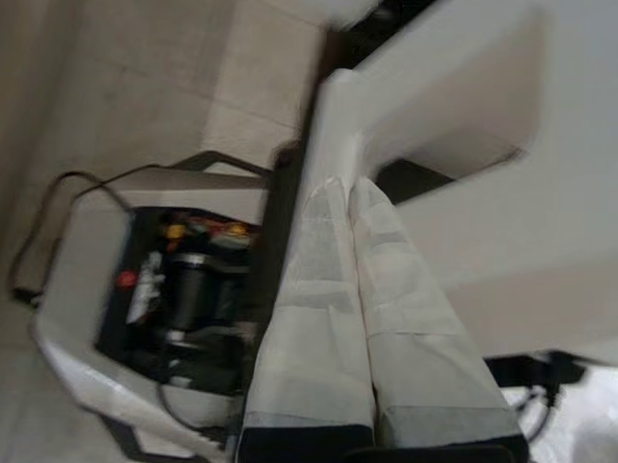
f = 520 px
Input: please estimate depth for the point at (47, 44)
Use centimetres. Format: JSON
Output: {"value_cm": 84.1}
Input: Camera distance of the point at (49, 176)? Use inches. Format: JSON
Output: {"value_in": 44.1}
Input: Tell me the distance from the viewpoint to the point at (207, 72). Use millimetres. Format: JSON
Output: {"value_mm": 1348}
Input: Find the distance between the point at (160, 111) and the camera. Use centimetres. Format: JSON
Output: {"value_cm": 126.8}
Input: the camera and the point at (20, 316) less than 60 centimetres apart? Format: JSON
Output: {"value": false}
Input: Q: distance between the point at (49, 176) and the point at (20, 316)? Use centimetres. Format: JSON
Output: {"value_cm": 30.0}
